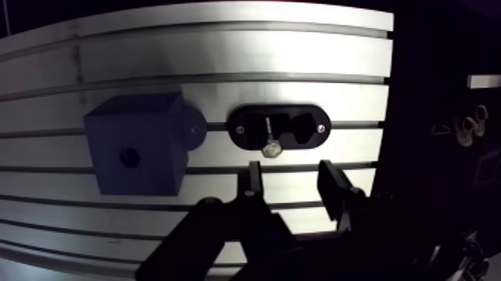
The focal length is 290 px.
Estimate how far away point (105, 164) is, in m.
0.225
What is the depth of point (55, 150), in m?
0.294
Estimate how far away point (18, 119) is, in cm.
27.7
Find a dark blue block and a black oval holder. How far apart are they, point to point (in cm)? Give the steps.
Dark blue block: pixel (134, 146), depth ≈ 21.9 cm
Black oval holder: pixel (298, 127), depth ≈ 25.6 cm
Difference across the image ≈ 13.9 cm
Depth difference = 25.6 − 21.9 = 3.7 cm
Distance = √(difference across the image² + depth difference²) = √(13.9² + 3.7²) = 14.4 cm
